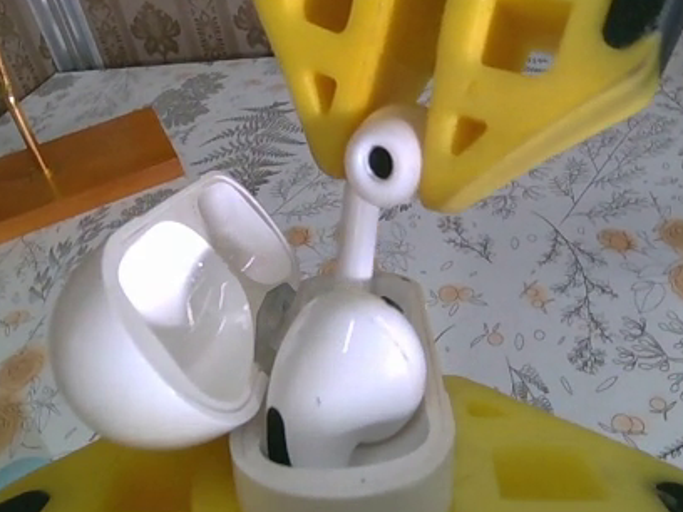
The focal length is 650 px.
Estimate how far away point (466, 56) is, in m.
0.083
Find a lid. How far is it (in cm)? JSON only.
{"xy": [156, 355], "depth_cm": 5.4}
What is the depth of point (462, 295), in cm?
37.4
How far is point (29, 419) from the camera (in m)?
0.351
